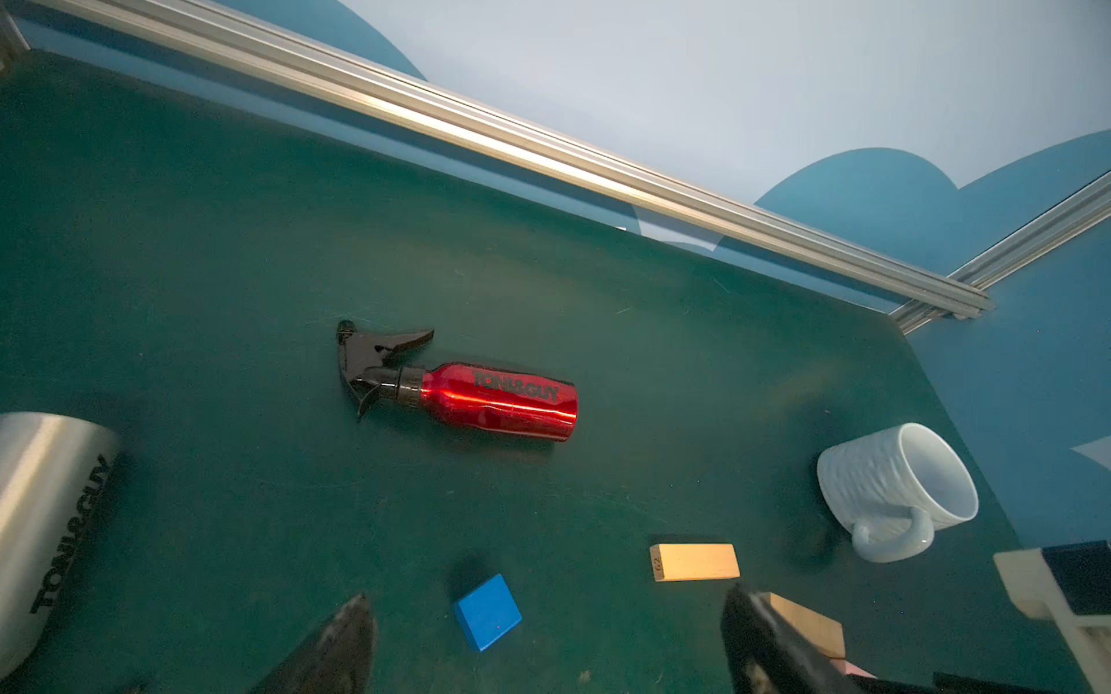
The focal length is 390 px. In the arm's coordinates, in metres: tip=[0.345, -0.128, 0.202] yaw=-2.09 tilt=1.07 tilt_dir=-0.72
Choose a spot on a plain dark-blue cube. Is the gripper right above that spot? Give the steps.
Plain dark-blue cube: at (488, 613)
Spot straight below the gripper: (440, 631)
Gap right in the image ≈ 0.023 m
Gap up in the image ≈ 0.008 m
Image right, in the arm's axes = (cos(yaw), sin(yaw)) = (cos(-2.09), sin(-2.09)) = (-0.496, -0.868)
Image up, in the arm's axes = (-sin(yaw), cos(yaw)) = (0.868, -0.496)
Move = gap right · image right + gap up · image up = 0.023 · (-0.496, -0.868) + 0.008 · (0.868, -0.496) = (-0.004, -0.024) m
Goal = tip + move = (0.345, -0.128) + (-0.004, -0.024) = (0.341, -0.152) m
Length of the move = √((-0.004)² + (-0.024)²) = 0.024 m
Lined up (within 0.02 m)? 0.024 ≥ 0.02, so no
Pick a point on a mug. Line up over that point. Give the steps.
Mug: at (897, 485)
Spot straight below the gripper: (440, 631)
Gap right in the image ≈ 0.380 m
Gap up in the image ≈ 0.101 m
Image right, in the arm's axes = (cos(yaw), sin(yaw)) = (cos(-2.09), sin(-2.09)) = (-0.496, -0.868)
Image up, in the arm's axes = (-sin(yaw), cos(yaw)) = (0.868, -0.496)
Move = gap right · image right + gap up · image up = 0.380 · (-0.496, -0.868) + 0.101 · (0.868, -0.496) = (-0.101, -0.380) m
Goal = tip + move = (0.345, -0.128) + (-0.101, -0.380) = (0.244, -0.508) m
Length of the move = √((-0.101)² + (-0.380)²) = 0.393 m
Lined up before the move (within 0.02 m)? 0.393 ≥ 0.02, so no
